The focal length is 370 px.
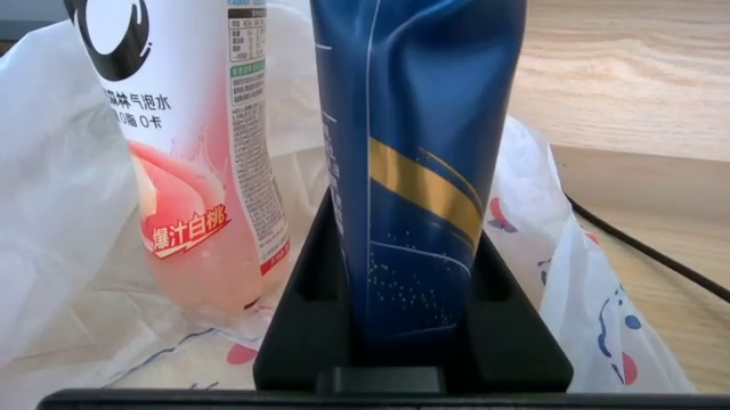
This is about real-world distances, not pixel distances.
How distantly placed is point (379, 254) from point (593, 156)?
1.246 ft

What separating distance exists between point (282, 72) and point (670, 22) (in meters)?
0.337

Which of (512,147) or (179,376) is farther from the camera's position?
(512,147)

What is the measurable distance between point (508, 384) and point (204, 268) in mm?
137

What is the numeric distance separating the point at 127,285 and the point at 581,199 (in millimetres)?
314

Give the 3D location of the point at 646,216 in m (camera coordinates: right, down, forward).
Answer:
(0.210, 0.008, 0.275)

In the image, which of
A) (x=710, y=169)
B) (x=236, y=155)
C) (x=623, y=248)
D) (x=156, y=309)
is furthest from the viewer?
(x=710, y=169)

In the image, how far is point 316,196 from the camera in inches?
10.12

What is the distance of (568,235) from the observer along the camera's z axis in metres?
0.148

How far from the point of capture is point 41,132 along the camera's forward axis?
155 mm

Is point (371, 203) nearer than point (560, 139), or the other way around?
point (371, 203)

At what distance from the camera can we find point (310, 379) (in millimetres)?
64

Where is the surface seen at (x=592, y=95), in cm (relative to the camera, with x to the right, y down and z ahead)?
(22.2, -10.7, 35.9)

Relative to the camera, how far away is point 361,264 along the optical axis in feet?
0.217

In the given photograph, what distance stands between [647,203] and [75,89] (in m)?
0.377

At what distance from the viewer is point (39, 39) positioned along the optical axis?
15.9 centimetres

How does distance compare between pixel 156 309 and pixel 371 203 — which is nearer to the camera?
pixel 371 203

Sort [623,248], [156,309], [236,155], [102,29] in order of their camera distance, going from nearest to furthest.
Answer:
[102,29] < [236,155] < [156,309] < [623,248]

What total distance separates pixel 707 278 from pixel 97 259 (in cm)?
33.3

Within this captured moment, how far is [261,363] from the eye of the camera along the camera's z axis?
68 millimetres

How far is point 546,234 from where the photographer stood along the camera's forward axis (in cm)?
15.7

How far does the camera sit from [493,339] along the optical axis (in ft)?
0.231

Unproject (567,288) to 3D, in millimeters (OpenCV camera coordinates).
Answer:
(76, 31, 137)
